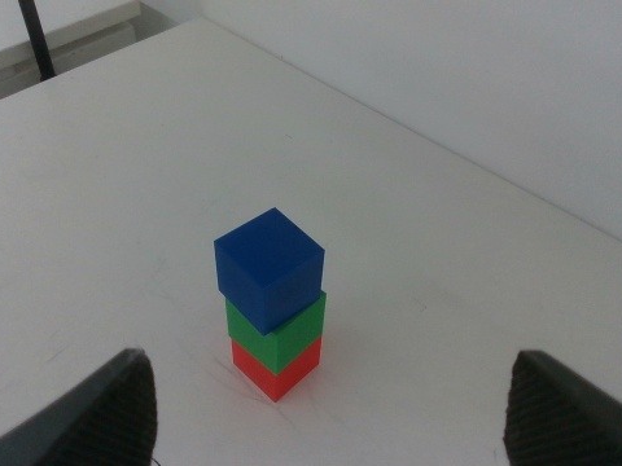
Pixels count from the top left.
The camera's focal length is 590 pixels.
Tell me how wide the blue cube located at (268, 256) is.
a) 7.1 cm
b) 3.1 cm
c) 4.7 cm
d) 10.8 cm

a) 7.1 cm

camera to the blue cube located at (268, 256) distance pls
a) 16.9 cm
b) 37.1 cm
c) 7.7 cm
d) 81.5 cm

b) 37.1 cm

